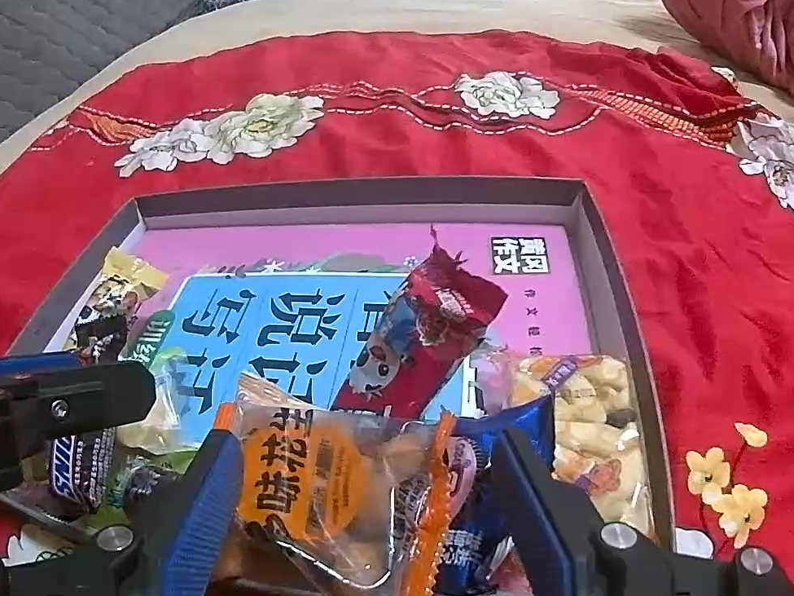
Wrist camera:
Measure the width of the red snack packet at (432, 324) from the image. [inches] 1.1 in.
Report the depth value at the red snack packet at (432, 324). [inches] 5.7 in.
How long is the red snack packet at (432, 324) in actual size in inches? 2.1 in.
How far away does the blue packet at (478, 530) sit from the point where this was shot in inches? 4.6 in.
